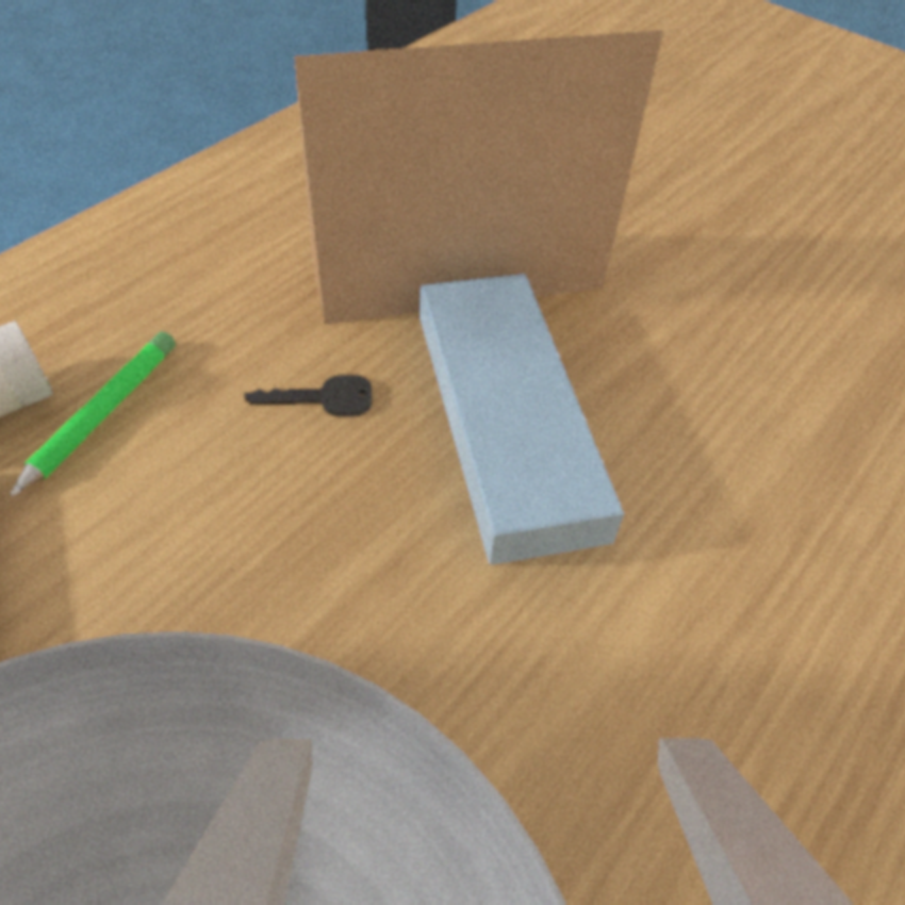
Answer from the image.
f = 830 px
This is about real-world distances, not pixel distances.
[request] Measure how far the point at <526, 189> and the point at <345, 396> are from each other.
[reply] 11.8 cm
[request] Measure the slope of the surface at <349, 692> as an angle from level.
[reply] 82°
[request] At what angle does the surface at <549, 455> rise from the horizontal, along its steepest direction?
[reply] 0°
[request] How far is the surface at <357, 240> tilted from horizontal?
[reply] 90°
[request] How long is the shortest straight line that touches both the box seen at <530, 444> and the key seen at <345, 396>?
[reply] 3.0 cm
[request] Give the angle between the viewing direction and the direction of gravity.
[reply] 38°
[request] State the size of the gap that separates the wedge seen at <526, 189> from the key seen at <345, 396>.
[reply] 3.6 cm
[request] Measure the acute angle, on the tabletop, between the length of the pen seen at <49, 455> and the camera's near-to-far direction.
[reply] 23°
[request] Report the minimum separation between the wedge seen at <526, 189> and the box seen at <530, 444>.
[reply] 0.6 cm
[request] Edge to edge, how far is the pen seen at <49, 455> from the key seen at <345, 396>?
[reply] 4.2 cm
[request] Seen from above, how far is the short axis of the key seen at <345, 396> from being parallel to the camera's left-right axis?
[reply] 84°
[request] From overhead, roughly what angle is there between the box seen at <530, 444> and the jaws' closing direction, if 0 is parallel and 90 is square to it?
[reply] 78°
